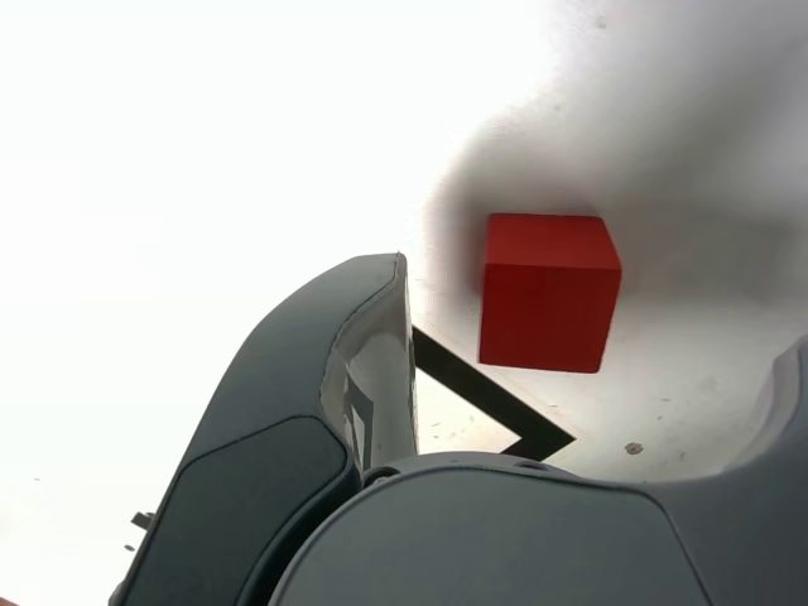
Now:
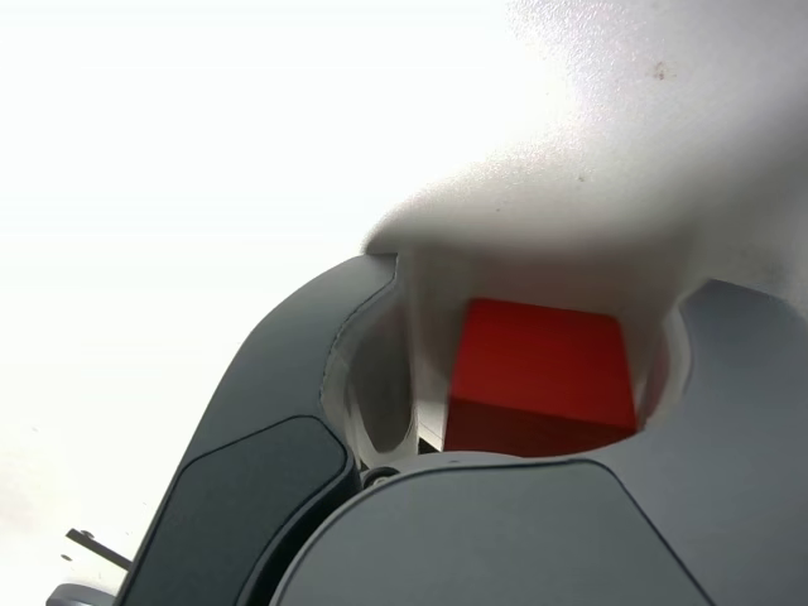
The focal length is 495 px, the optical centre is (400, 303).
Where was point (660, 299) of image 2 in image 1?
[627, 195]
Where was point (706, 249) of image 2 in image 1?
[653, 149]
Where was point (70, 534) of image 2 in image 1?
[135, 519]
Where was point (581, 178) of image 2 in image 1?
[556, 106]
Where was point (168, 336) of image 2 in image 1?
[237, 291]
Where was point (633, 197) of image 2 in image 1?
[595, 116]
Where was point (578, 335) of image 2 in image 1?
[569, 226]
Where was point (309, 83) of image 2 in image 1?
[353, 59]
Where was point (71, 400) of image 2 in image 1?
[146, 370]
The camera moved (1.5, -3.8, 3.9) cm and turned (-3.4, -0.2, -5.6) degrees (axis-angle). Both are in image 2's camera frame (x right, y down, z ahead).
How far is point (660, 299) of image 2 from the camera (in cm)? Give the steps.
In image 1: (627, 195)
Lens distortion: small
With the camera's turn undone = (627, 195) rotated by (3.4, 0.2, 5.6) degrees = (643, 187)
Disparity in y = 187 − 299 = -112 px
Pixels from centre = 187 − 303 = -116 px
Depth = (focal length × move down − pixels from centre × move ahead) / disparity = (495 × (-3.8) − (-116) × 3.9) / (-112) = (-1881 − (-452.4)) / (-112) = -1428.6 / (-112) = 12.8 cm
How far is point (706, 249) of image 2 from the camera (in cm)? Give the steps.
In image 1: (653, 149)
Lens distortion: small
With the camera's turn undone = (653, 149) rotated by (3.4, 0.2, 5.6) degrees = (676, 142)
Disparity in y = 142 − 249 = -107 px
Pixels from centre = 142 − 303 = -161 px
Depth = (focal length × move down − pixels from centre × move ahead) / disparity = (495 × (-3.8) − (-161) × 3.9) / (-107) = (-1881 − (-627.9)) / (-107) = -1253.1 / (-107) = 11.7 cm
